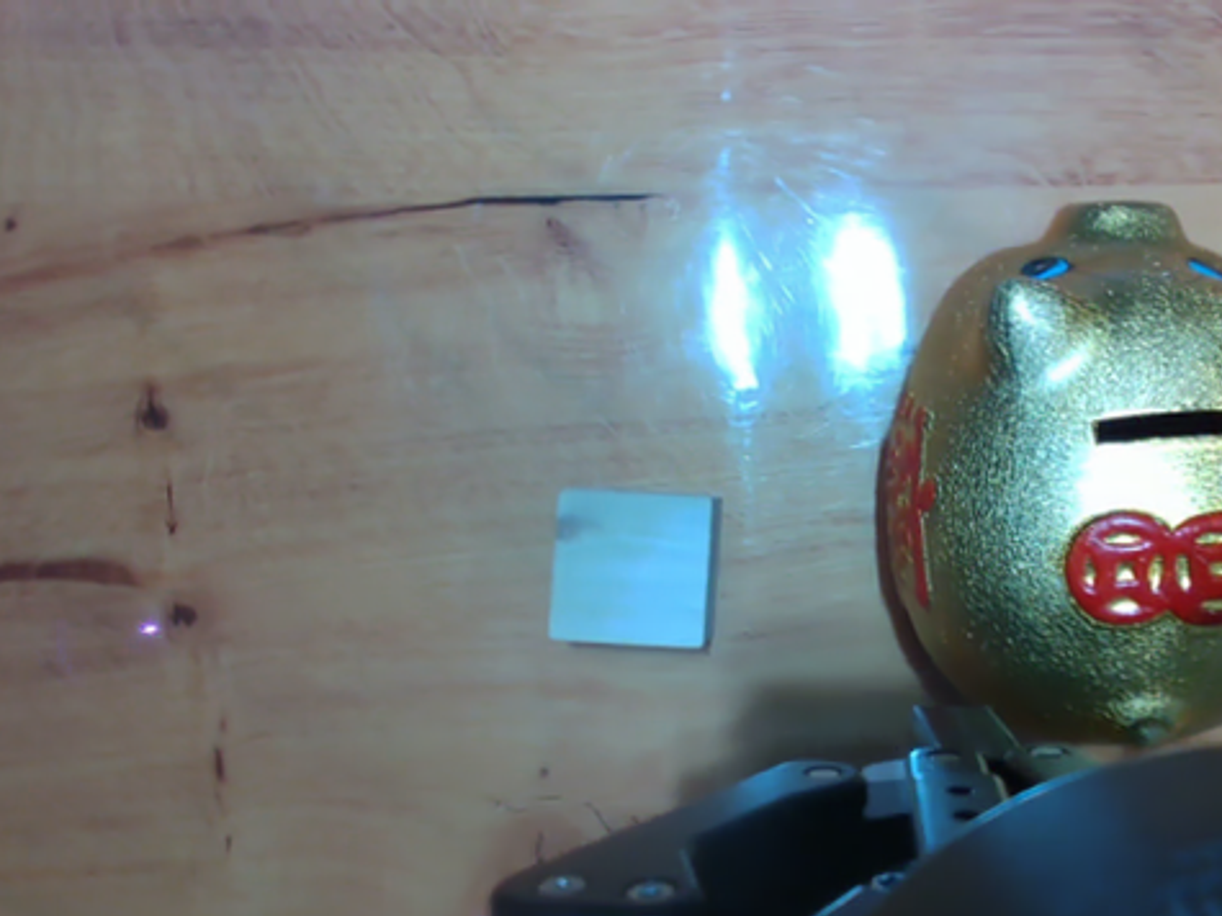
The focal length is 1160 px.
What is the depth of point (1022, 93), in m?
0.419
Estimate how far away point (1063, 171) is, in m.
0.419
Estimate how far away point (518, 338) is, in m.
0.422
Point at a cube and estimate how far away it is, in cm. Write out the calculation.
Location: (631, 567)
Edge pixels: (555, 563), (714, 574)
Span in pixels = √((714 - 555)² + (574 - 563)²) = 159 px
Physical span ≈ 5.2 cm
Distance from the camera = focal length × physical span / span in pixels = 1160 × 5.2 / 159 = 37.9 cm
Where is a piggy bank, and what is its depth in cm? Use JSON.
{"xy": [1120, 482], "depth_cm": 29.8}
